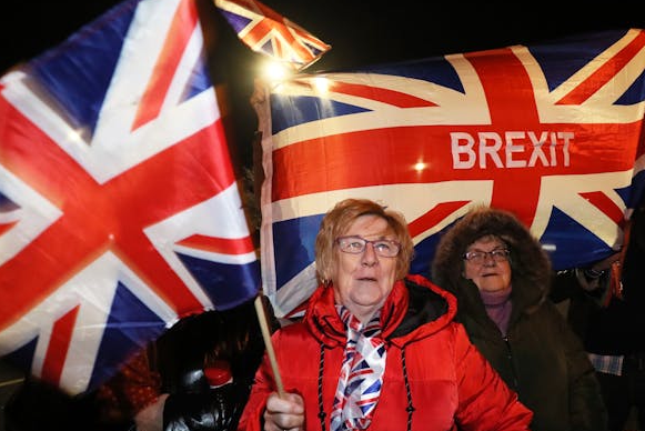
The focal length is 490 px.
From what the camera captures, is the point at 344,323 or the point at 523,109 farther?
the point at 523,109

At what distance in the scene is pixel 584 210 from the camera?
9.62ft

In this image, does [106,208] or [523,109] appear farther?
[523,109]

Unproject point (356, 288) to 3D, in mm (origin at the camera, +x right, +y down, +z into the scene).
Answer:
(145, 307, 2037)

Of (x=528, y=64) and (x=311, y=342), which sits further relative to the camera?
(x=528, y=64)

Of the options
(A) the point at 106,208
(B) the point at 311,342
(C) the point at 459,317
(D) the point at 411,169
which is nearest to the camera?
(A) the point at 106,208

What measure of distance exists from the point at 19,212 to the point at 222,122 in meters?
0.69

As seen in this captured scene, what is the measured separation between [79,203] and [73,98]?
12.8 inches

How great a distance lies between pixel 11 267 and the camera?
153cm

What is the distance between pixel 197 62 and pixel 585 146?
2.45 metres

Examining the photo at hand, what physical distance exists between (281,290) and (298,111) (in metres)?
1.05

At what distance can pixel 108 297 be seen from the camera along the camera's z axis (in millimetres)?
1580

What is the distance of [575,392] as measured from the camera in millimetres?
2275

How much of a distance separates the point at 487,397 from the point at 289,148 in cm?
170

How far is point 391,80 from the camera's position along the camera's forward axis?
9.92 feet

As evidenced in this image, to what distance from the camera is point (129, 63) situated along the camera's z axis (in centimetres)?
153

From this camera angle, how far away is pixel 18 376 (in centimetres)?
730

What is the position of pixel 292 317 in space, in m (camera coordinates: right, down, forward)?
(-0.17, 0.57, 2.70)

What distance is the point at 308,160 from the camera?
283cm

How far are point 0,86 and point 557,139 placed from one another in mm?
2798

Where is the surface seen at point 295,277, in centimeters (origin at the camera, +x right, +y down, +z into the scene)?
(-15, 34, 270)

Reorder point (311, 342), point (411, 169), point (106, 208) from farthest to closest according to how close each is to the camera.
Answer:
point (411, 169)
point (311, 342)
point (106, 208)

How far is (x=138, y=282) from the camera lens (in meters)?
1.59
